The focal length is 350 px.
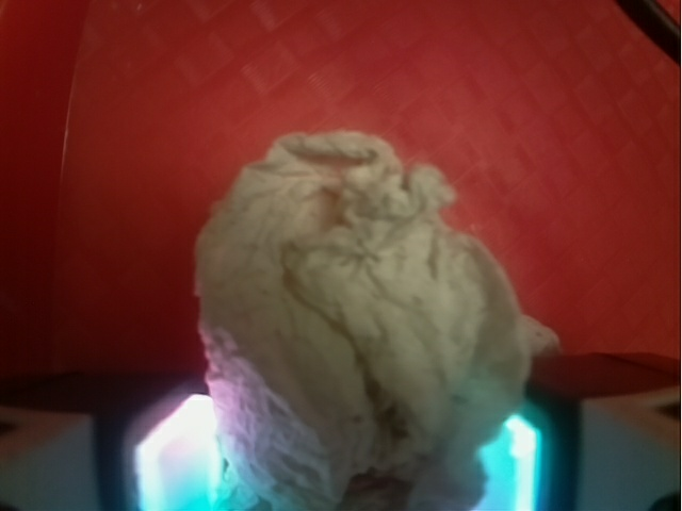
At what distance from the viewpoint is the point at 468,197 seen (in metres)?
0.077

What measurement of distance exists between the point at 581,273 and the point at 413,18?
0.231 feet

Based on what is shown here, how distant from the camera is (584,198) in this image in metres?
0.080

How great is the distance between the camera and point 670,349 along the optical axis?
3.39 inches

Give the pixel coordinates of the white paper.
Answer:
(356, 340)

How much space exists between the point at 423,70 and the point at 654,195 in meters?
0.069

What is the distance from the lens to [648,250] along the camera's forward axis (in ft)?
0.272

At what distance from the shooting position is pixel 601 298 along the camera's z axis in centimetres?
8.2

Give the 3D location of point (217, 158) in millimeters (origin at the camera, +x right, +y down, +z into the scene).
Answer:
(-22, -21, 71)

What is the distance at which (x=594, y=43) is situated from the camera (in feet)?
0.256

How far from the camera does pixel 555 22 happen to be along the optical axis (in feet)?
0.251

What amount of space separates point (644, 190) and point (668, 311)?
0.111ft

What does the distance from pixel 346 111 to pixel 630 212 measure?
0.075 m

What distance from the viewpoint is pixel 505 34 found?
76 mm

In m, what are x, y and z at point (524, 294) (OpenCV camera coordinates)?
(0.046, 0.008, 0.080)
